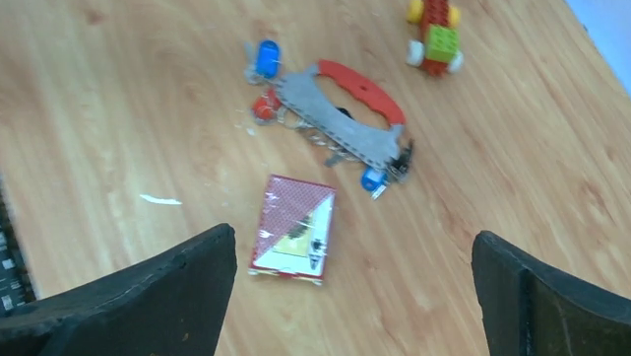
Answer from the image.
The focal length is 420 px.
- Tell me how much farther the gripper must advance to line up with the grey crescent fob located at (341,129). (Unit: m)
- Around 0.249m
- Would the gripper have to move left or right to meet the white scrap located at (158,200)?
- Left
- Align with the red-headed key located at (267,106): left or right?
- Left
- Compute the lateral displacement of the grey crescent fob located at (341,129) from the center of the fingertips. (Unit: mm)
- 25mm to the left
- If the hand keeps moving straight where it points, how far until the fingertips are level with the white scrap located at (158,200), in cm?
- Around 15.3cm
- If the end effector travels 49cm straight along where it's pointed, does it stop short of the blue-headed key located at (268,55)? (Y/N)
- N
